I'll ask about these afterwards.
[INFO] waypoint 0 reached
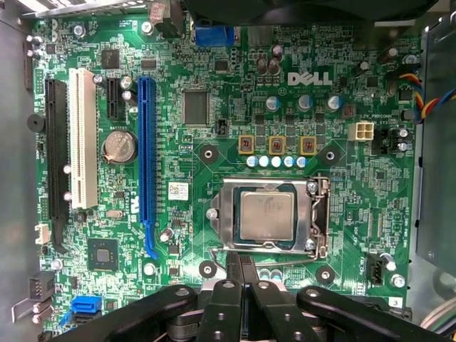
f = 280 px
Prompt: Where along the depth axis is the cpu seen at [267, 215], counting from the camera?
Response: 17.5 centimeters.

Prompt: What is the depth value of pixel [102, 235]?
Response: 19.2 centimeters.

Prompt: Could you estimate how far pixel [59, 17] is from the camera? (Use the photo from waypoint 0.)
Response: 18.5 centimeters.

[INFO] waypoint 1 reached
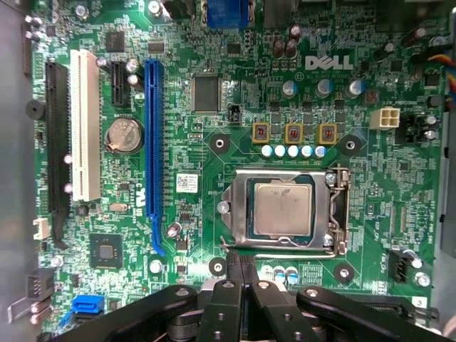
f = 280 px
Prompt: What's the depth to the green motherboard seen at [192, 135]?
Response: 17.1 centimeters.

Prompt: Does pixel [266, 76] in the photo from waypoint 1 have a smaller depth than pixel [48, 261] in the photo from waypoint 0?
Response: Yes.

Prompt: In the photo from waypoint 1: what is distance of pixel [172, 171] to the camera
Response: 17.4 centimeters.

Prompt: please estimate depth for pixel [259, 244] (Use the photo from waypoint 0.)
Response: 17.7 centimeters.

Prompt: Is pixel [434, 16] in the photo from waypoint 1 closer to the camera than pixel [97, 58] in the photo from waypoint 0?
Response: Yes.

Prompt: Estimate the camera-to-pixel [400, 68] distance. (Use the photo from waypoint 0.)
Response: 16.2 centimeters.

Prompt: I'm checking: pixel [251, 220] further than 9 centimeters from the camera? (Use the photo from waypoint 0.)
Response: Yes.

